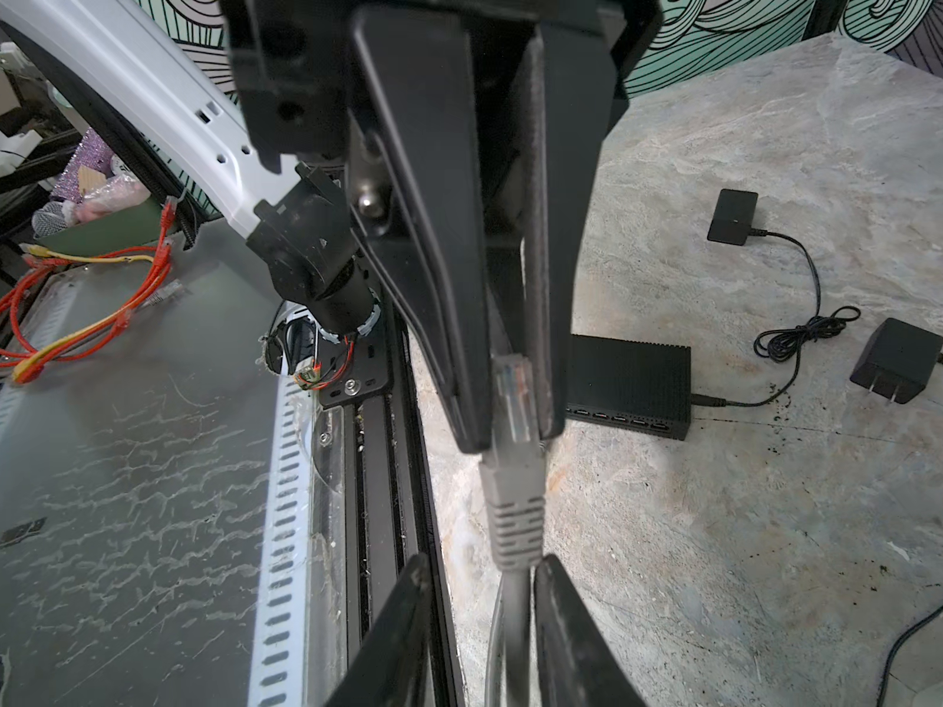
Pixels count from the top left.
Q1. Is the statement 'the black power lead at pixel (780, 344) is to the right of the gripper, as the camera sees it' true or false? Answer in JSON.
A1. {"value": "true"}

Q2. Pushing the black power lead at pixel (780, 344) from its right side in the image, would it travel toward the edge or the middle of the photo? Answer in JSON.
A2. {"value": "the middle"}

